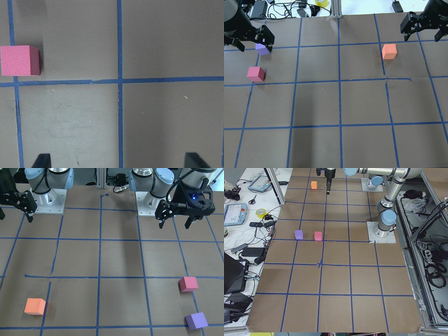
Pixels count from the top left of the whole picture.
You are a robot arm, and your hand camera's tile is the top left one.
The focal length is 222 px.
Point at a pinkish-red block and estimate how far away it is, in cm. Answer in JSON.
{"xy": [19, 60], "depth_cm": 44.3}
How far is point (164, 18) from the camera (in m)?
0.476
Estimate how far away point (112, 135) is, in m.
0.518
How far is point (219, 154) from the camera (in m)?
0.515
